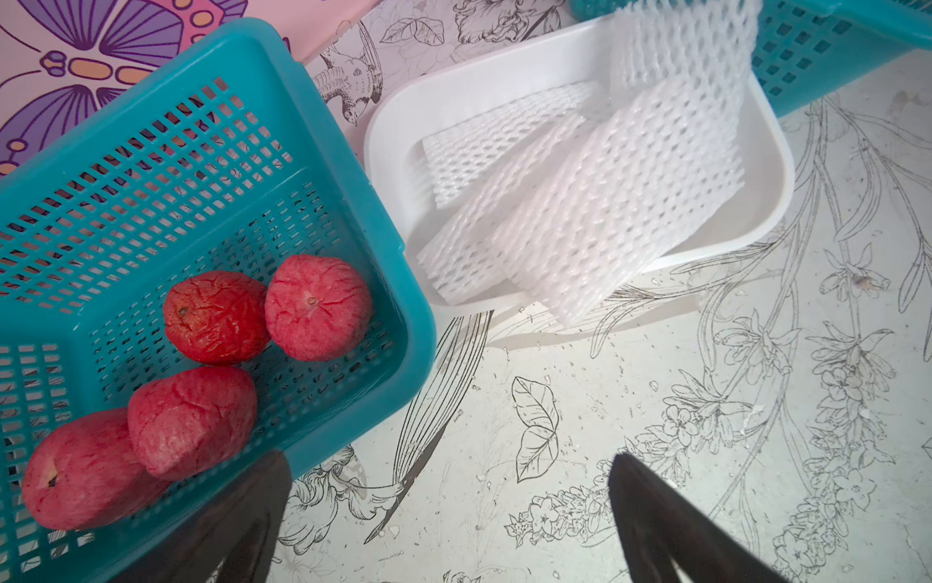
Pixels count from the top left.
Question: The white plastic tub at (558, 59): lateral and vertical shift needed to align the TCP?
Answer: Right by 3.0 inches, then up by 4.6 inches.

Question: Calculate the tool-frame translation, excluding approach, that aligns the gripper with the teal plastic basket at (211, 175).
Answer: Left by 7.8 inches, then up by 1.7 inches.

Question: Distance of the white plastic tub at (558, 59) from the lens?
Answer: Approximately 9.1 inches.

Question: How far is the bare round red apple at (192, 411) from where the fingertips are?
Answer: Approximately 7.9 inches.

Question: What's the approach-axis offset to the teal plastic basket at (211, 175) from the fingertips?
Answer: Approximately 8.6 inches.

